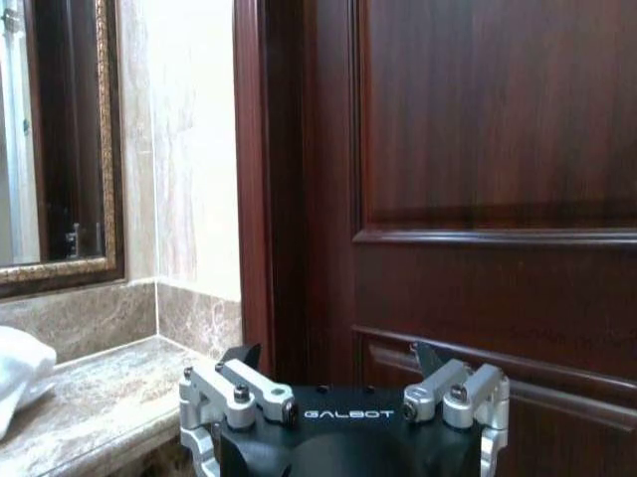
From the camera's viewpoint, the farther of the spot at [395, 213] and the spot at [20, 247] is the spot at [20, 247].
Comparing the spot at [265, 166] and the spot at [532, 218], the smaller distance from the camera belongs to the spot at [532, 218].
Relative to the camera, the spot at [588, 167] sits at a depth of 402 mm.
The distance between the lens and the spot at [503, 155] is 459 mm.
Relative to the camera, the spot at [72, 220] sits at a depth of 1525 mm.
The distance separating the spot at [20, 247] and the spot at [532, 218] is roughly 2327 mm.
